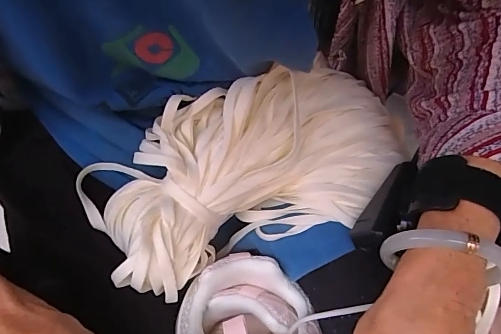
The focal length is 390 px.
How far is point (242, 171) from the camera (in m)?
0.266
